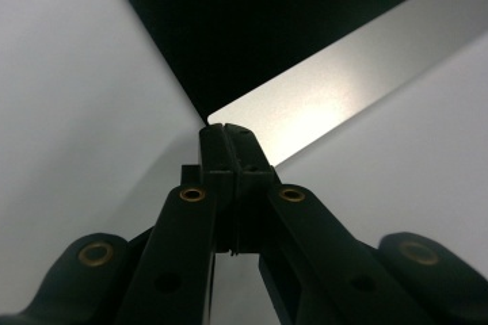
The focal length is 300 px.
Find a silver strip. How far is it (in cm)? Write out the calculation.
Position in the image: (339, 88)
Edges: (338, 40), (374, 102)
Size in pixels = sqrt((374 - 338)**2 + (102 - 40)**2) = 72 px
Real size ~ 3.0 cm
Depth = focal length * real size / size in pixels = 300 * 3.0 / 72 = 12.5 cm
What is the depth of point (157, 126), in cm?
10.9
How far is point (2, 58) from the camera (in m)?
0.106
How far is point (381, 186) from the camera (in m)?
0.118
